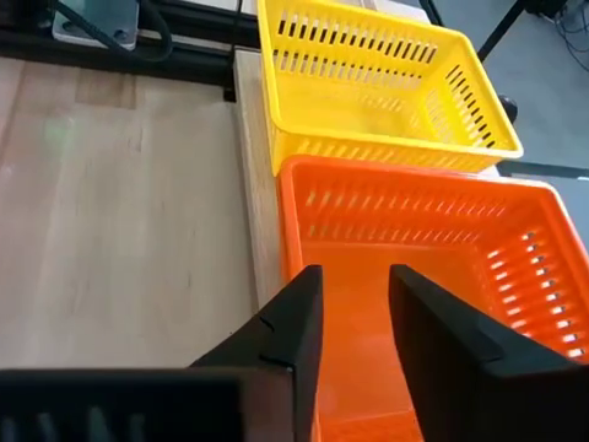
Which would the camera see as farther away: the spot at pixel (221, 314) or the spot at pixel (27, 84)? spot at pixel (27, 84)
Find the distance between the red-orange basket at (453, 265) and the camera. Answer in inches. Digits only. 10
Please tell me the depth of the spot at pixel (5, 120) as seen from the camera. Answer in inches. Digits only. 10
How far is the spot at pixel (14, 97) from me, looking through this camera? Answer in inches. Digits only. 10
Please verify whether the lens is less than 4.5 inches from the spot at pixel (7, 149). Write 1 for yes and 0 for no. 0
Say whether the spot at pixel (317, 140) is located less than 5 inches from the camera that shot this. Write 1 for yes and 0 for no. 0
